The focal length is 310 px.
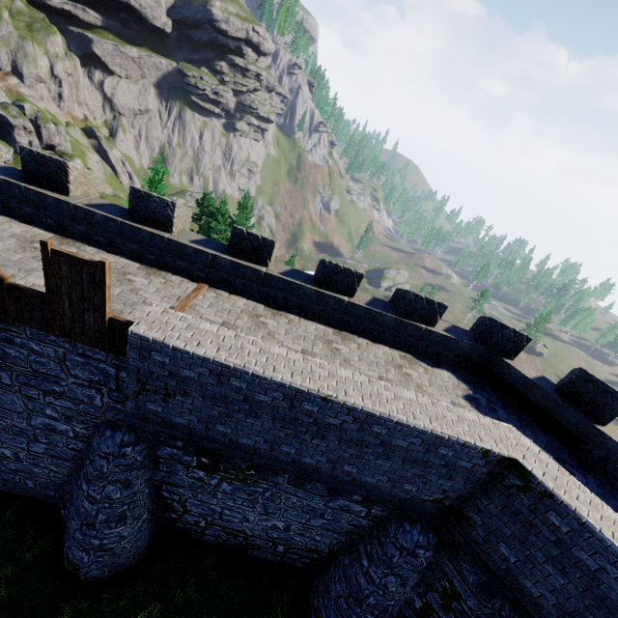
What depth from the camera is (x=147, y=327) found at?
5859 millimetres

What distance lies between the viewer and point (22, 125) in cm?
3900

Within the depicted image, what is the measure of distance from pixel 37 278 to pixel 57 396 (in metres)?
2.89

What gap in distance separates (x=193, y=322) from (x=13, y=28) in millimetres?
82242

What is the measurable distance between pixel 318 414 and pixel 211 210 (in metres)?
42.2

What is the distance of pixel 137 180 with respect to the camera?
66.8 metres

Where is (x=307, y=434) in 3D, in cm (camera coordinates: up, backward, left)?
(-269, -665, 3)

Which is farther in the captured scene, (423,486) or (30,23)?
(30,23)

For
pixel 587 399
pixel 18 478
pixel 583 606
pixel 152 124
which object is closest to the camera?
pixel 583 606

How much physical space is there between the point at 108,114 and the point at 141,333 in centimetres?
8468

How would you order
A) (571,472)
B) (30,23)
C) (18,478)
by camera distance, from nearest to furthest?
(571,472) → (18,478) → (30,23)

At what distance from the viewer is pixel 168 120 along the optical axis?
73.6 m

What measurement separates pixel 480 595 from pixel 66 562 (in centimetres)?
1135

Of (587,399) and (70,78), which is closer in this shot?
(587,399)

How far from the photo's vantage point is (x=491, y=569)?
7004 mm

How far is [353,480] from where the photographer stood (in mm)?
7328

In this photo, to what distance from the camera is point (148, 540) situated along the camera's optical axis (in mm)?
9883

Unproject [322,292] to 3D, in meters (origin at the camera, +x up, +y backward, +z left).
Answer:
(0.52, -9.48, -0.40)

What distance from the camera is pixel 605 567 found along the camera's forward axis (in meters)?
5.55

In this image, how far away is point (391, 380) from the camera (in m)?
8.79

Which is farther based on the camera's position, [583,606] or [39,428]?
[39,428]

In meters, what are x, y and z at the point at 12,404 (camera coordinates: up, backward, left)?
(-2.43, -7.91, 7.60)

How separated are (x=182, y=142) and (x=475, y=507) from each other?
89.4 m
